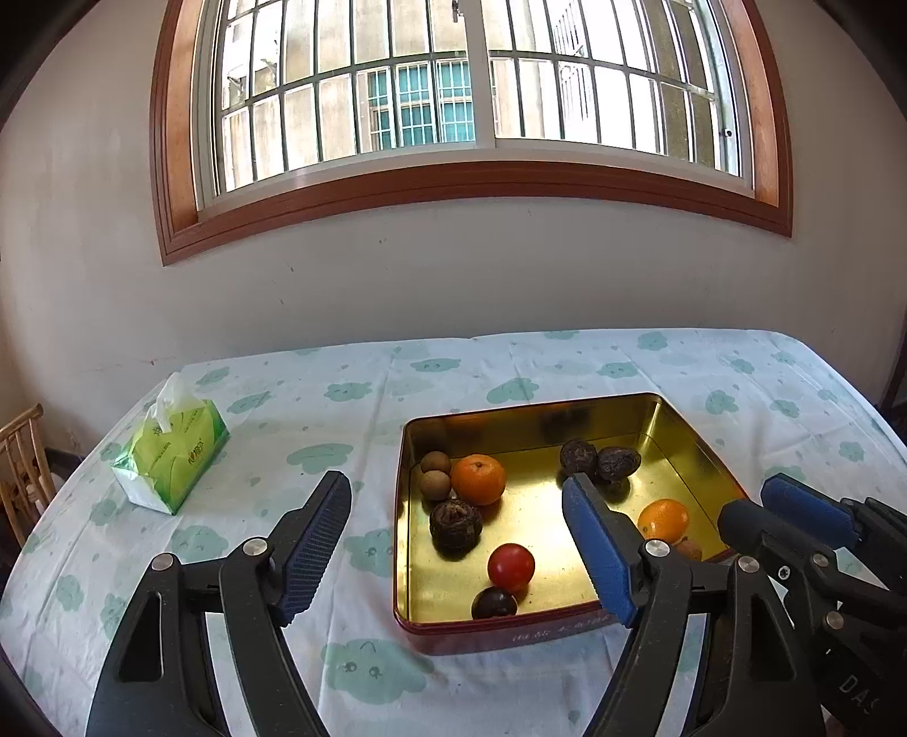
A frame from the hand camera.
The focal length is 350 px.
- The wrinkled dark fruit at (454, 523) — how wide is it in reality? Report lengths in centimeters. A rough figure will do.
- 4 centimeters.
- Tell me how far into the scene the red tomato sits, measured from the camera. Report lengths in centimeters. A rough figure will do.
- 19 centimeters.
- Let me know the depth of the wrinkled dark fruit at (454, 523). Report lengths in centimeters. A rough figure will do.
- 23 centimeters.
